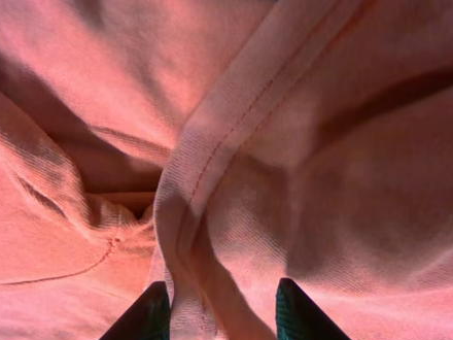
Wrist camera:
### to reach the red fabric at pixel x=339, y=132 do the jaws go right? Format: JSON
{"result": true}

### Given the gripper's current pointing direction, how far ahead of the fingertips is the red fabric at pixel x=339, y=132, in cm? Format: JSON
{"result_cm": 2.5}

